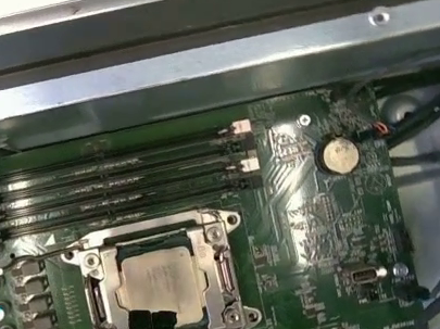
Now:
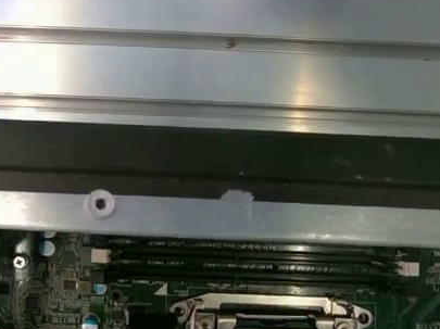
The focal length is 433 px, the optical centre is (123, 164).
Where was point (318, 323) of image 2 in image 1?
[189, 233]
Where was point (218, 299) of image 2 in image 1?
[101, 235]
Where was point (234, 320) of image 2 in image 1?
[115, 249]
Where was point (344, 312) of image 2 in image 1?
[213, 218]
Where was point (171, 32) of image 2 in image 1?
[14, 13]
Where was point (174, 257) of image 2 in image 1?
[52, 209]
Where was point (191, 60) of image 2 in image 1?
hidden
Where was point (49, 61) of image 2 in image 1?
out of view
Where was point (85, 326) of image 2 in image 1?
out of view
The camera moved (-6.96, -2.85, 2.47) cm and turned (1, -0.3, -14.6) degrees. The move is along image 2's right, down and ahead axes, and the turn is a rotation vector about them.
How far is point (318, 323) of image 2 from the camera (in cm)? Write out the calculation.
Same point in image 1: (189, 233)
Lens distortion: small
With the camera's turn undone = (189, 233) rotated by (-1, 0.3, 14.6) degrees = (171, 256)
Shift in x = 171 - 318 = -147 px
Pixels from centre = 171 - 123 = 48 px
Depth = (focal length × move right - pixels from centre × move ahead) / shift = (433 × (-6.96) - 48 × 2.47) / (-147) = (-3013.68 - 118.56) / (-147) = -3132.24 / (-147) = 21.3 cm
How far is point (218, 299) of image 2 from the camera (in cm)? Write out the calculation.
Same point in image 1: (101, 235)
Lens distortion: small
With the camera's turn undone = (101, 235) rotated by (-1, 0.3, 14.6) degrees = (85, 235)
Shift in x = 85 - 218 = -133 px
Pixels from centre = 85 - 123 = -38 px
Depth = (focal length × move right - pixels from centre × move ahead) / shift = (433 × (-6.96) - (-38) × 2.47) / (-133) = (-3013.68 - (-93.86)) / (-133) = -2919.82 / (-133) = 22.0 cm
